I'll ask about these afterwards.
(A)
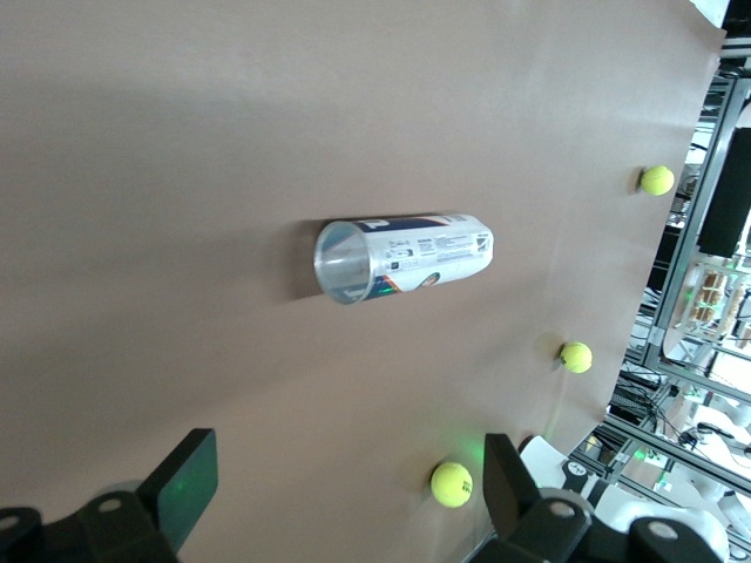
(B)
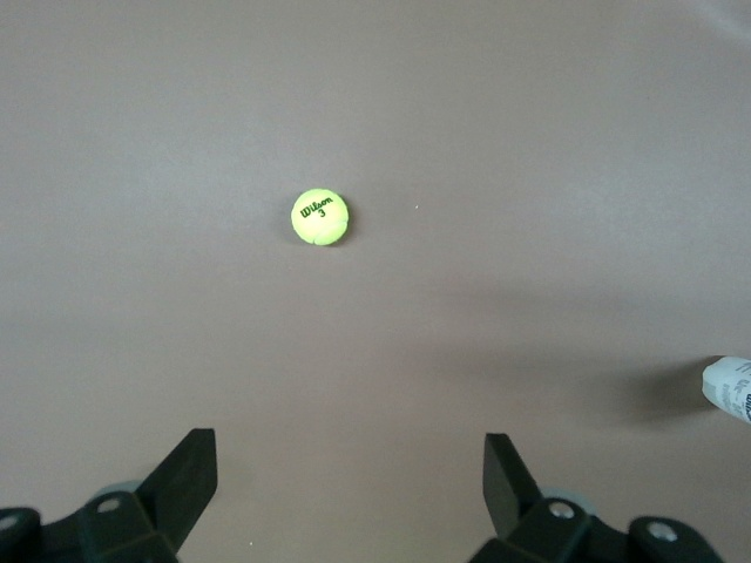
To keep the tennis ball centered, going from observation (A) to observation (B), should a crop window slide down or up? Up.
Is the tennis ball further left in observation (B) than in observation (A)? Yes.
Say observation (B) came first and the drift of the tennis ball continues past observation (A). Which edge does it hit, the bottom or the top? The bottom.
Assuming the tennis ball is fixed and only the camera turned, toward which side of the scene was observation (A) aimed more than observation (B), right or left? Left.
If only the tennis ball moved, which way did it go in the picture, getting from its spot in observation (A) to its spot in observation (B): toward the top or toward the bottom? Toward the top.
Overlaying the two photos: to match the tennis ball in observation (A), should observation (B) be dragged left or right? Right.
